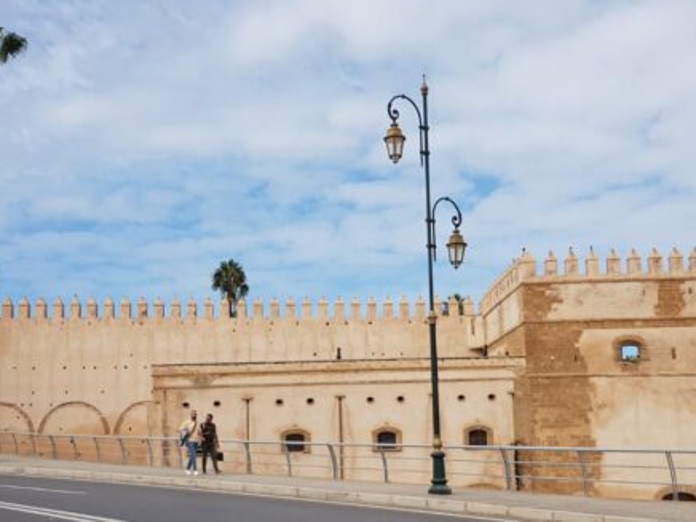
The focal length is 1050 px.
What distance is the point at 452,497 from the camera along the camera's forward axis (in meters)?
14.7

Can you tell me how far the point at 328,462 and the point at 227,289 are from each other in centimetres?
1852

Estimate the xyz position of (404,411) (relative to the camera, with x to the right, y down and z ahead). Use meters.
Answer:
(1.67, 4.44, 31.21)

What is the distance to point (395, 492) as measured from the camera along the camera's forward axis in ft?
50.2

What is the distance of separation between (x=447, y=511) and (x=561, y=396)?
61.2ft

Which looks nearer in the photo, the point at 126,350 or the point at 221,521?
the point at 221,521

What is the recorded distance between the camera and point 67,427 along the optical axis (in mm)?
35245

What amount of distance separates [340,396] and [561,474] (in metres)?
6.74

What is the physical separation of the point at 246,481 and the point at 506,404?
606 inches

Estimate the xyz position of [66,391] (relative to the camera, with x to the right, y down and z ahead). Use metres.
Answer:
(-9.58, 4.45, 35.68)

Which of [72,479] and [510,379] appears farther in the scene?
[510,379]

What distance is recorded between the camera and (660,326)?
1262 inches

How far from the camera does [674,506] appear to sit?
12750 mm

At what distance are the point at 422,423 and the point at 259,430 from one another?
4.81 metres

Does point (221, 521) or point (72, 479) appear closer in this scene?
point (221, 521)

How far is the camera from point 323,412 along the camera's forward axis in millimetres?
31335

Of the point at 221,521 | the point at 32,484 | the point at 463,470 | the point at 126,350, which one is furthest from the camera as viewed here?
the point at 126,350

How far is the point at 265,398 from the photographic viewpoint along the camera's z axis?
31424 millimetres

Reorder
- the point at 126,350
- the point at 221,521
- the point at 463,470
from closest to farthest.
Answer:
the point at 221,521 → the point at 463,470 → the point at 126,350

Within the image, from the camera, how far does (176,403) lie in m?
31.4

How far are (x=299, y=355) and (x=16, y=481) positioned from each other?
18.3 m

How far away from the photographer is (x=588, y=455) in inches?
1213

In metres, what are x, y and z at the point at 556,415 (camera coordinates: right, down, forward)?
(6.16, 4.58, 31.33)
